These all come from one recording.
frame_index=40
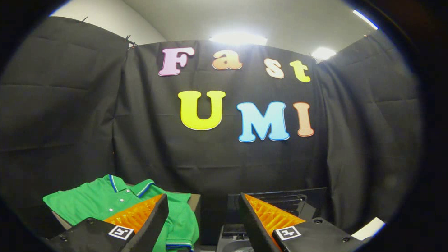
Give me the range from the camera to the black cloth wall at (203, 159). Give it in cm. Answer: Approximately 93.6 cm.
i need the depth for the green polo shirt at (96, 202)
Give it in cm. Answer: Approximately 20.8 cm.
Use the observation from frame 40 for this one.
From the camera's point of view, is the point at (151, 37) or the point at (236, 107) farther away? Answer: The point at (151, 37).
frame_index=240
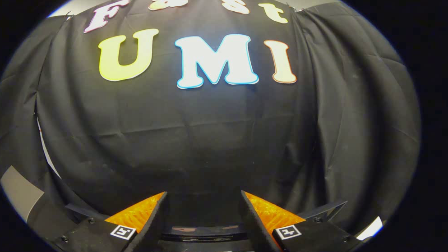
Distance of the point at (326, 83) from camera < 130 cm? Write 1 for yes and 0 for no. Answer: 1
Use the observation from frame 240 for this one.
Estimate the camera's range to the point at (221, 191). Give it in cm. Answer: Approximately 70.7 cm.
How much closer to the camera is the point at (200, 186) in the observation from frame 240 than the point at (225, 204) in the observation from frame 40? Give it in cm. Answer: 20.3 cm.
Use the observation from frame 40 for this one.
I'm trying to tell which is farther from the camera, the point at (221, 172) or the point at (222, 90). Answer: The point at (222, 90).
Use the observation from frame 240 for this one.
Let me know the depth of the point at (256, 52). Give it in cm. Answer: Approximately 65.3 cm.
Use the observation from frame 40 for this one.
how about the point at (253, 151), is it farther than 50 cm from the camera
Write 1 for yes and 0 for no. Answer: 1
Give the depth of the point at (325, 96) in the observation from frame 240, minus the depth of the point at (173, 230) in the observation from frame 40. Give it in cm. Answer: 43.6 cm.
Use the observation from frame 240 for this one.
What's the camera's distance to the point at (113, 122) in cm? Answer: Approximately 54.1 cm.
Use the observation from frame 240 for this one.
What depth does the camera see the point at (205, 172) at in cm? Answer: Approximately 66.8 cm.
